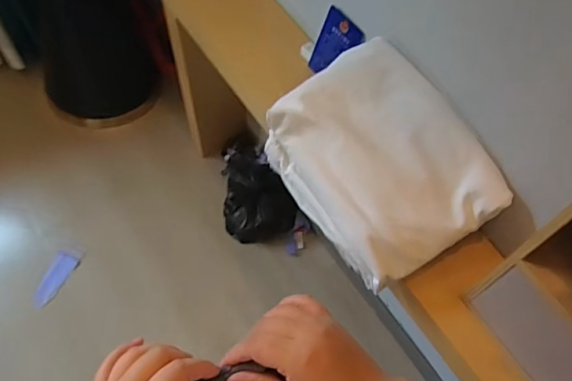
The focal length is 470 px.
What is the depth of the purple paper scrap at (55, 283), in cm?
154.4
